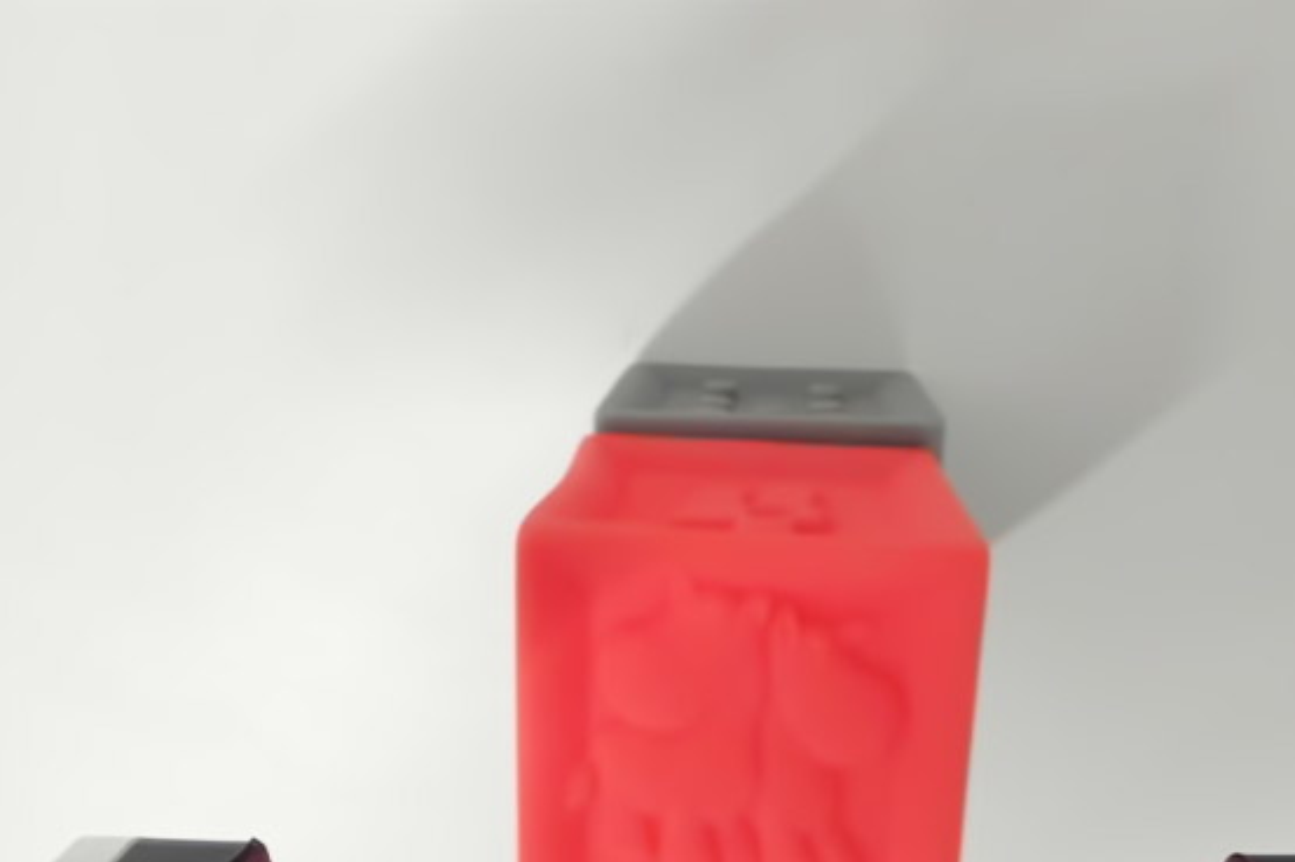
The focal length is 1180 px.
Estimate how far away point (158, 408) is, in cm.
23.6
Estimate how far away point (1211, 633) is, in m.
0.249
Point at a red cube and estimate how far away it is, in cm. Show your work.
Location: (752, 614)
Opposite edges: (520, 685), (973, 704)
Apparent size = sqrt((973 - 520)^2 + (704 - 685)^2) = 453 px
Physical size ≈ 5.4 cm
Depth = focal length * physical size / apparent size = 1180 * 5.4 / 453 = 14.1 cm
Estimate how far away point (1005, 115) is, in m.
0.221
